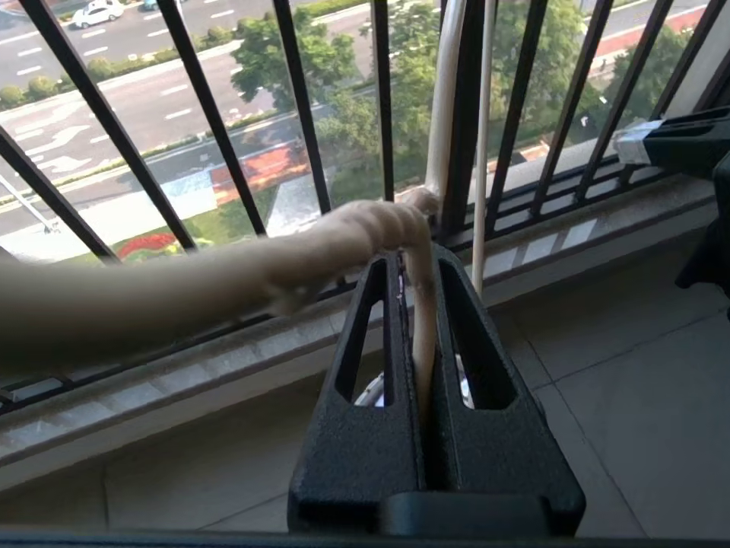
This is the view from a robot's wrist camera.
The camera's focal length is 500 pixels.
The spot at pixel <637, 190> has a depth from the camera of 113.9 cm.
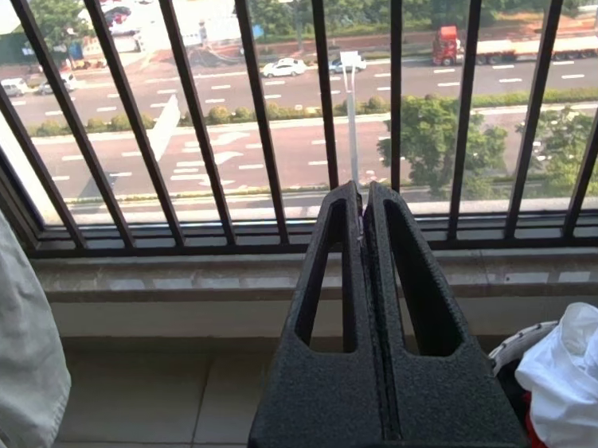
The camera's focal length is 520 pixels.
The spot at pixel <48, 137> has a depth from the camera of 97.3 cm.
